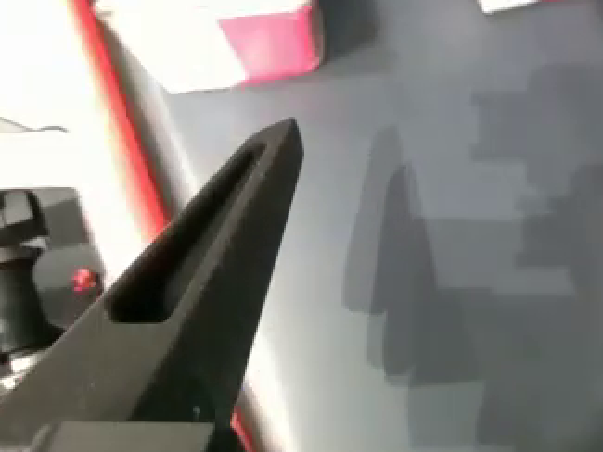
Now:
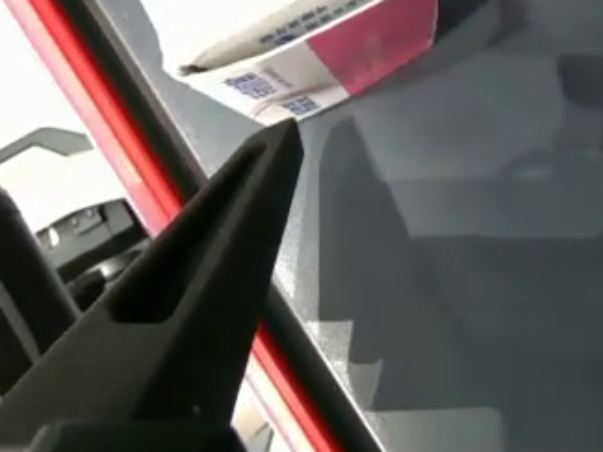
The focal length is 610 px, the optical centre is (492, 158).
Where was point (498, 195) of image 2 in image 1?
[363, 186]
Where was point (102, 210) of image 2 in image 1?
[3, 197]
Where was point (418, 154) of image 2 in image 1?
[306, 142]
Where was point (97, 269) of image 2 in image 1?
out of view
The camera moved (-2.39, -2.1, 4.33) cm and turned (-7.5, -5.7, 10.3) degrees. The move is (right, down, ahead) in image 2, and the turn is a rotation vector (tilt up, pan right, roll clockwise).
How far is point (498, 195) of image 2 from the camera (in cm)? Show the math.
In image 1: (363, 186)
Lens distortion: small
Corrected for the turn = (363, 186) rotated by (7.5, 5.7, -10.3) degrees = (425, 123)
Disparity in x = 425 - 498 = -73 px
Pixels from centre = 425 - 492 = -67 px
Depth = (focal length × move right - pixels from centre × move ahead) / disparity = (610 × (-2.39) - (-67) × 4.33) / (-73) = (-1457.9 - (-290.11)) / (-73) = -1167.79 / (-73) = 16.0 cm
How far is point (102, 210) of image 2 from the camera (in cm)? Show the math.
In image 1: (3, 197)
Lens distortion: small
Corrected for the turn = (3, 197) rotated by (7.5, 5.7, -10.3) degrees = (105, 193)
Disparity in y = 193 - 210 = -17 px
Pixels from centre = 193 - 158 = 35 px
Depth = (focal length × move down - pixels from centre × move ahead) / disparity = (610 × (-2.1) - 35 × 4.33) / (-17) = (-1281 - 151.55) / (-17) = -1432.55 / (-17) = 84.3 cm
